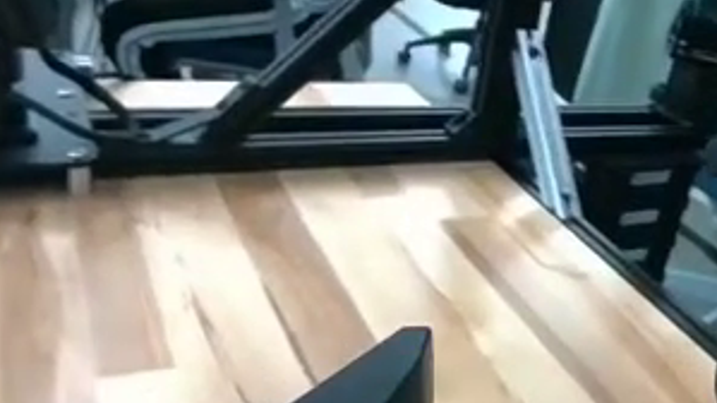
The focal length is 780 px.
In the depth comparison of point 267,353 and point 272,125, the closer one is point 267,353.
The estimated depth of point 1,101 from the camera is 520mm.
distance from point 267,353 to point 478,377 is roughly 106mm
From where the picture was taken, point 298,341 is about 410mm away.
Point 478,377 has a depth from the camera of 393mm.
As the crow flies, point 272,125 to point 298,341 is 237mm.
